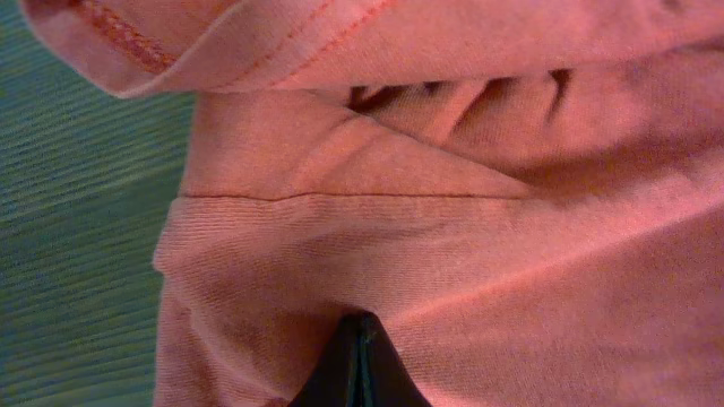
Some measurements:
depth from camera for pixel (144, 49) 10.4 centimetres
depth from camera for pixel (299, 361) 10.2 centimetres
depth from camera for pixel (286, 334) 10.3 centimetres
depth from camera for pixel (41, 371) 11.8 centimetres
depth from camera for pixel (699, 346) 9.2 centimetres
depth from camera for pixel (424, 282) 9.9 centimetres
